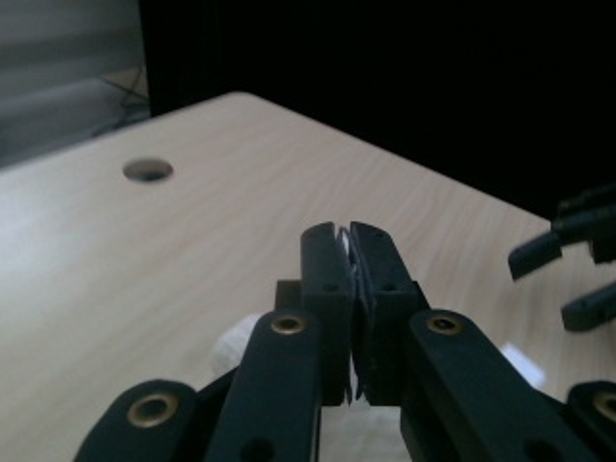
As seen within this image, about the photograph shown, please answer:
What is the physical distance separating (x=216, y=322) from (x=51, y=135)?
5.364 feet

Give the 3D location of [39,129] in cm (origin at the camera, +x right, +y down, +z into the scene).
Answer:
(-103.9, -39.1, 159.2)

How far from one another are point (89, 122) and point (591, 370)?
186.1 centimetres

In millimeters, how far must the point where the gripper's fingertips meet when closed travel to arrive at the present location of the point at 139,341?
212

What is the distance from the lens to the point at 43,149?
150.9 centimetres

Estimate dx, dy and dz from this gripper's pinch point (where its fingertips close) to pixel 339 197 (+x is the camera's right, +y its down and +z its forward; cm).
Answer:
(2.6, -4.4, 33.8)

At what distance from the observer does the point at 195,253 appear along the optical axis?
13.71 inches

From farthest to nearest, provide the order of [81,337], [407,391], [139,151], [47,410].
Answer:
[139,151] > [81,337] > [47,410] > [407,391]

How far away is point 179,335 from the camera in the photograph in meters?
0.28

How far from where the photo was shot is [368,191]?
471 millimetres

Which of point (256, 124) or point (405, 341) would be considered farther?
point (256, 124)

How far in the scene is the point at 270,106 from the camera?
59.6cm

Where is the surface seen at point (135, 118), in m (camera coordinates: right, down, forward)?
(-0.746, -0.488, 1.795)

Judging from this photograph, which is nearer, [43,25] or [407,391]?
[407,391]

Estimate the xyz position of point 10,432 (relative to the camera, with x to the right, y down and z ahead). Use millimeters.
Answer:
(-159, 108, 220)

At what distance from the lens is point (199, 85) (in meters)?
1.31

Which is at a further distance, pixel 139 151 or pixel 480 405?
pixel 139 151

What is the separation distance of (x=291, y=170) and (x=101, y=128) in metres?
1.51

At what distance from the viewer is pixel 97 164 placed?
1.370 feet

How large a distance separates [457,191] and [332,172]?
6.08 inches

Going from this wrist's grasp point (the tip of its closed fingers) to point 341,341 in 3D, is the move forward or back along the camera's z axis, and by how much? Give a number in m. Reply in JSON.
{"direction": "back", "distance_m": 0.035}

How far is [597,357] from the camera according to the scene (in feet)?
1.10

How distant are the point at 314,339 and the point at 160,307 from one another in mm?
259

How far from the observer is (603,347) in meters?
0.34

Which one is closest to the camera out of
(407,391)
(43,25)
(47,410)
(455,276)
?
(407,391)

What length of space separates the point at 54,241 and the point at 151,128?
8.23 inches

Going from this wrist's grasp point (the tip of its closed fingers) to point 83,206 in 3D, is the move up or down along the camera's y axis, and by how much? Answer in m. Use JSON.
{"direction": "up", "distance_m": 0.029}
